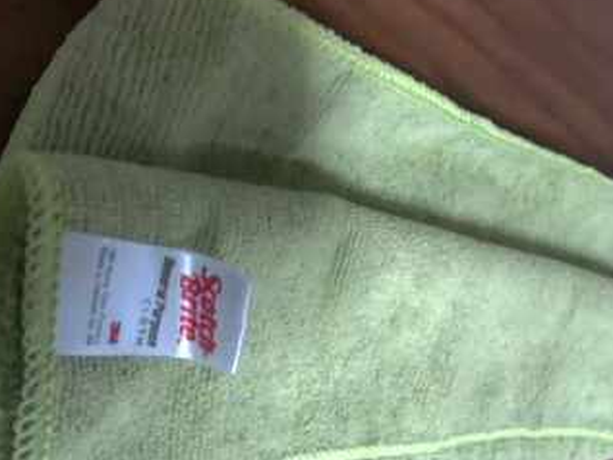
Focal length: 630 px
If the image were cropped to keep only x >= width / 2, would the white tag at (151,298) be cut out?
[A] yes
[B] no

A

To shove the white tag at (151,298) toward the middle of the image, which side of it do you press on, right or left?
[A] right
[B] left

B

